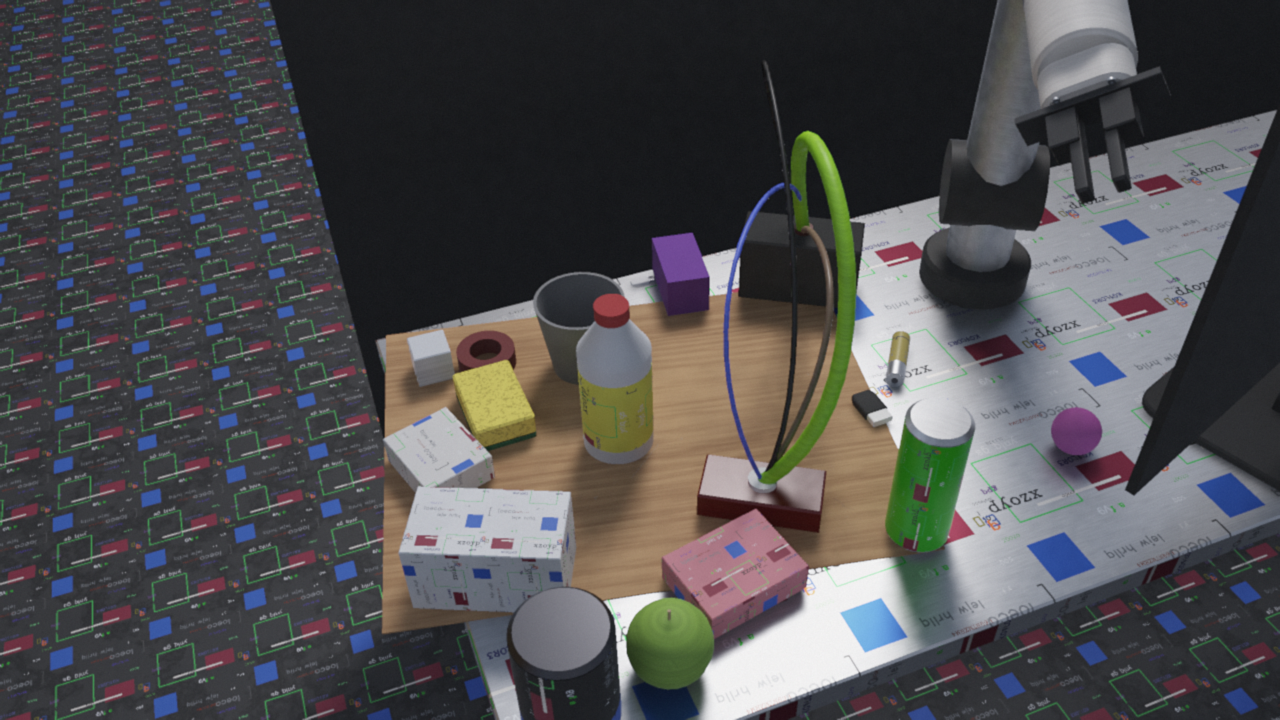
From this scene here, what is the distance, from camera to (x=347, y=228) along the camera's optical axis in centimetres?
136.2

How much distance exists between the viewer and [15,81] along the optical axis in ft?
10.809

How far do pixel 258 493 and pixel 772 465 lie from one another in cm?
139.1

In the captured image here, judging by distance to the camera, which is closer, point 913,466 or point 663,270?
point 913,466

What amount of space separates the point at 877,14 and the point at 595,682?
1044 millimetres

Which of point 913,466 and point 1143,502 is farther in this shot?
point 1143,502

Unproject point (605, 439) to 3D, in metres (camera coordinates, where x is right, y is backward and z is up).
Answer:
(-0.031, -0.977, -0.071)

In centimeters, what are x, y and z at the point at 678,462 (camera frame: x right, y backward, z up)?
(3.5, -99.6, -9.3)

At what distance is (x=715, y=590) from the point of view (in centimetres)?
85.5

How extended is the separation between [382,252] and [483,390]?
1.455ft

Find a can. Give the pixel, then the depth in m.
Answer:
(565, 657), 0.721 m

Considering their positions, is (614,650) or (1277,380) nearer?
(614,650)

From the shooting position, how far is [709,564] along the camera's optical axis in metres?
0.874

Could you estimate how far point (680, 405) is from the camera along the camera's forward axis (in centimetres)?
105.1

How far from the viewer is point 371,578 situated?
1885 mm

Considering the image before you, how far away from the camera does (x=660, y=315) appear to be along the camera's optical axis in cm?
115.3

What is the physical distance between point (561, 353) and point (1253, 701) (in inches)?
50.98

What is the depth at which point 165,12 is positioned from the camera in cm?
363.5

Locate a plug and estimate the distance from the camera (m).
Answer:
(871, 407), 1.028 m
